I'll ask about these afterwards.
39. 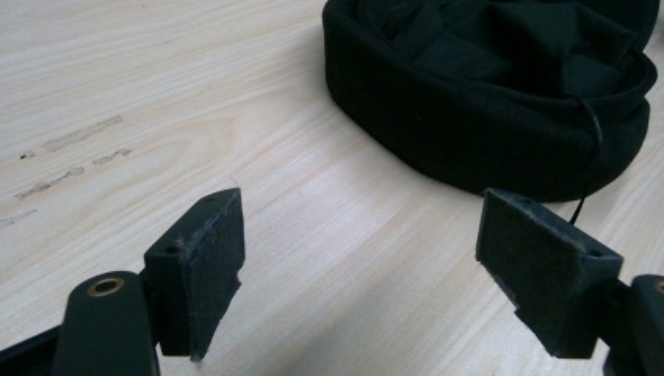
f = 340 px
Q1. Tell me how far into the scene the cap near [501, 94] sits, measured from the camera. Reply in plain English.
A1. Roughly 6.5 inches from the viewpoint.

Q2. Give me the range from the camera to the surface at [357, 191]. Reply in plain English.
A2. 7.4 inches, roughly.

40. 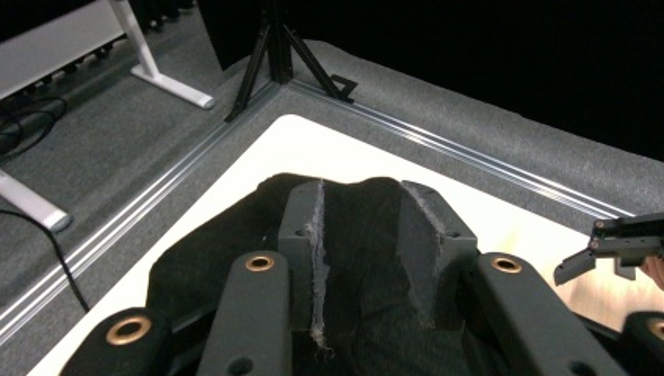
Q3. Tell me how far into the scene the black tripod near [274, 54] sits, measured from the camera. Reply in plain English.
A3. Somewhere near 61.0 inches.

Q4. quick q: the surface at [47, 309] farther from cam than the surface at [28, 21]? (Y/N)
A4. N

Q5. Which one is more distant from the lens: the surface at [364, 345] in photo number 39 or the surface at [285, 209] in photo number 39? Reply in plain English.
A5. The surface at [285, 209] in photo number 39, by depth.

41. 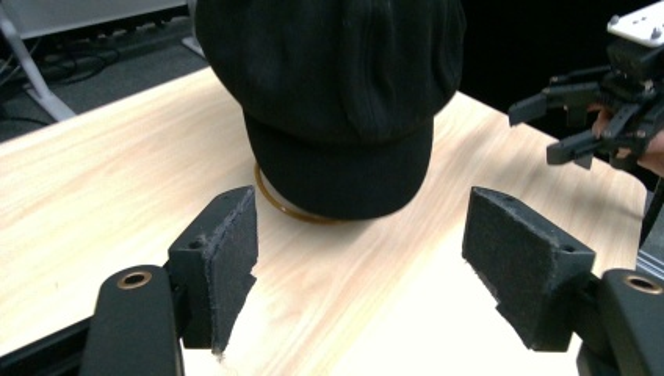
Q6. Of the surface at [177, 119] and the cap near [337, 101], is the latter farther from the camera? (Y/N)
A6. N

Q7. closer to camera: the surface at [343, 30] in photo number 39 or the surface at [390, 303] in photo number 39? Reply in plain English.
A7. The surface at [390, 303] in photo number 39, I think.

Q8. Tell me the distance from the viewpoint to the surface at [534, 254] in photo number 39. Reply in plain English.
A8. About 3.0 inches from the camera.

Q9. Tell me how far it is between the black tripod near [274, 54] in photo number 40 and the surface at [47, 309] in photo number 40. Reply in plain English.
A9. Looks like 49.6 inches.

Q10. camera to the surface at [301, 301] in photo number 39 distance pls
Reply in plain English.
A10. Looks like 5.9 inches.

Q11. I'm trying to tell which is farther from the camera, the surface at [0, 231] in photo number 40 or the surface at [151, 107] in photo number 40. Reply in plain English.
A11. I'd go with the surface at [151, 107] in photo number 40.

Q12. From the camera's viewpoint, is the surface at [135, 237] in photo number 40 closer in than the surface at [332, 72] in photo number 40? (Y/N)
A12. Y

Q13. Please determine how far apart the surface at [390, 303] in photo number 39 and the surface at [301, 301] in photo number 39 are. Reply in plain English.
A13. I get 1.6 inches.

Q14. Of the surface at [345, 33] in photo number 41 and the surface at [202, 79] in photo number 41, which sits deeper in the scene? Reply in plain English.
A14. The surface at [202, 79] in photo number 41 sits farther back.

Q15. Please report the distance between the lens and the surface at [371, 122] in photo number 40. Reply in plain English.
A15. 60.0 inches.

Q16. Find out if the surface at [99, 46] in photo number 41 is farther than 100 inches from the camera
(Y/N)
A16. N

